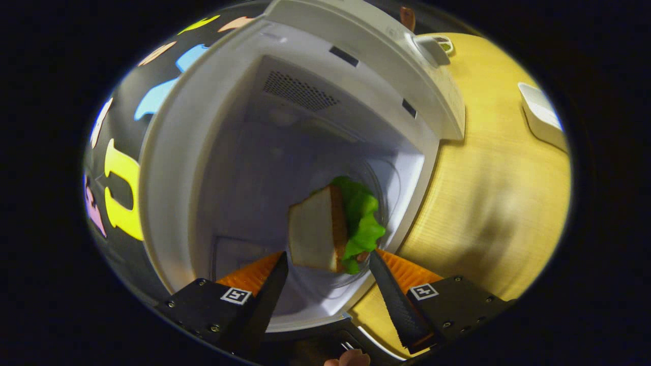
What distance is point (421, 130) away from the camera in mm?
128

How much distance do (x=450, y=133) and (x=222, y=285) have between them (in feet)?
0.831

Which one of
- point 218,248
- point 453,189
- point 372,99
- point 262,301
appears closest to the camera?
point 262,301

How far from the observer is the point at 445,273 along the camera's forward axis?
0.126 metres

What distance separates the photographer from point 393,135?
0.127 meters

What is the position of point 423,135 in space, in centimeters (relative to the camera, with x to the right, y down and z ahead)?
(9.6, -5.7, 13.2)

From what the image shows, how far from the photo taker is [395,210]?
0.541ft

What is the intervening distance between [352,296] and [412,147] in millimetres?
220

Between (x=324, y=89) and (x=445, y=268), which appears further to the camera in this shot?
(x=445, y=268)

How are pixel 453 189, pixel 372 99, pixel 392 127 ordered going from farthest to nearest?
pixel 453 189, pixel 392 127, pixel 372 99

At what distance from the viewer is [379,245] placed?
168mm

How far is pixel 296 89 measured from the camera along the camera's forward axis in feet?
0.306

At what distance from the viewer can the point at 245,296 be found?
6.2 cm

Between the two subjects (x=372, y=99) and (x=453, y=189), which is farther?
(x=453, y=189)

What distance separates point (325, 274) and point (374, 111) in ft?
0.785

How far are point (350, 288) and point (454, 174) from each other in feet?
0.705

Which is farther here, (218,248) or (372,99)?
(218,248)

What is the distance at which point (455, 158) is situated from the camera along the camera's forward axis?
154 millimetres

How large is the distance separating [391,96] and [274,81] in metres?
0.085

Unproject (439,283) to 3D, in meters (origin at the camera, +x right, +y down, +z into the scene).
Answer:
(0.069, 0.068, 0.063)

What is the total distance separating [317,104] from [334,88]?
3.7 cm

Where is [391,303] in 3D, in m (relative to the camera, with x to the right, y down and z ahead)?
(0.042, 0.087, 0.073)

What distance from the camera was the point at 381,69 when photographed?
3.04 inches
